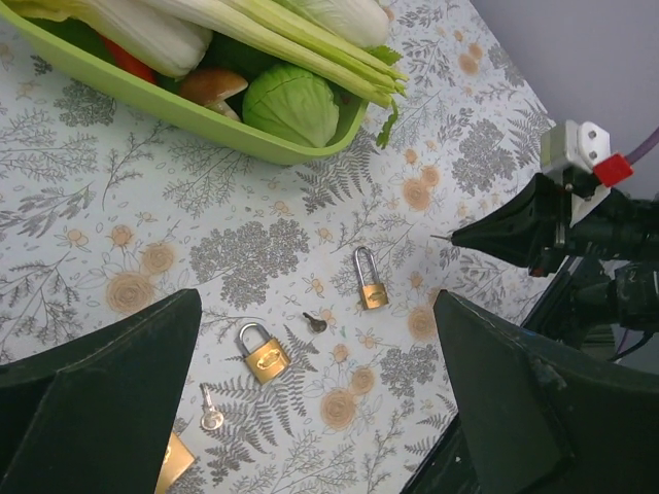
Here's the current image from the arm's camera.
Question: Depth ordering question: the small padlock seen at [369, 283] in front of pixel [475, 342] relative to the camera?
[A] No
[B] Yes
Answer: A

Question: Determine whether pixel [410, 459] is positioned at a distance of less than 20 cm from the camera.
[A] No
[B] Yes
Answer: A

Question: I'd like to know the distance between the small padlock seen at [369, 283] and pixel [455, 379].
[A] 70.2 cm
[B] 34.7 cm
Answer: B

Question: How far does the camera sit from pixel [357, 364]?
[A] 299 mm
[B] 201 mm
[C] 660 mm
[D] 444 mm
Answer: D

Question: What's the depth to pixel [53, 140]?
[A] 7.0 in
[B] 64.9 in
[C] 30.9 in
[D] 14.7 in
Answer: D

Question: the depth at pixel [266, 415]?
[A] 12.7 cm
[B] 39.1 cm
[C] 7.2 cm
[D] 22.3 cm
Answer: B

